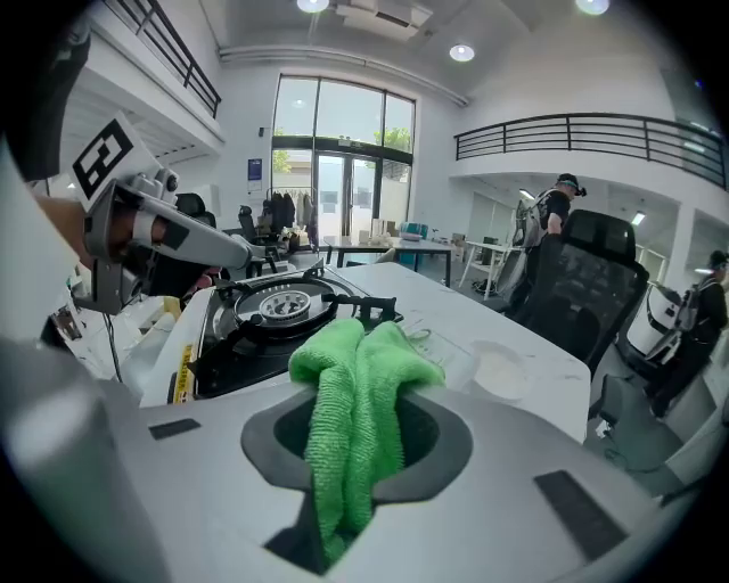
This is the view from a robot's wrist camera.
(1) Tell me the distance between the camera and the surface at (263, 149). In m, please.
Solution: The surface at (263, 149) sits about 2.64 m away.
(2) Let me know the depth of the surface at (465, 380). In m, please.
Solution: Roughly 0.20 m.
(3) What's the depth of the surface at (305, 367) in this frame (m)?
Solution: 0.08 m, roughly.
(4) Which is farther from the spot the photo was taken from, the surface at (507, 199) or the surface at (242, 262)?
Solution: The surface at (507, 199) is deeper.
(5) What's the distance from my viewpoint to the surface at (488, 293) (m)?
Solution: Roughly 2.07 m from the viewpoint.
